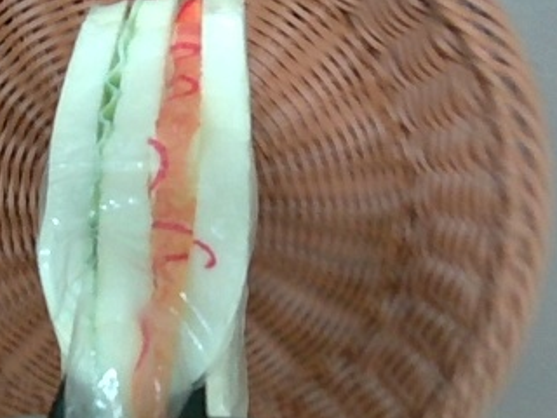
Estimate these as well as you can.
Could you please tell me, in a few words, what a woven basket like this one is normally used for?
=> Holding or carrying items
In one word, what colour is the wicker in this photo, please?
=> Brown
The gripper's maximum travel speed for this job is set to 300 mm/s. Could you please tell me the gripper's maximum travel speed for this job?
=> The gripper's maximum travel speed is set to 300 mm/s.
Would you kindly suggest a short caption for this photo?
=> Wrapped sandwich in a wicker basket
Tell me the distance from the viewpoint to the sandwich at (152, 195).
=> 14cm.
